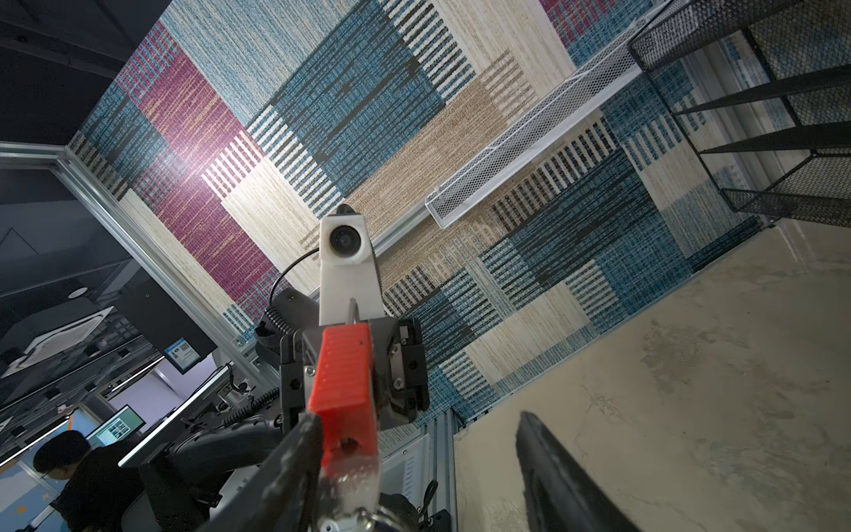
Input: To get the tool pointing straight at the blurred key at (353, 479), which way do I go and by how much, in cm?
Output: About 2.3 cm left and 2.7 cm down.
Input: how much further does the gripper need to advance to be level with the padlock at (342, 377)
I need it in cm.
Output: Looks like 2.5 cm.
Input: Is the gripper to the left of the padlock at (342, 377) in the image? Answer yes or no.
Output: No.
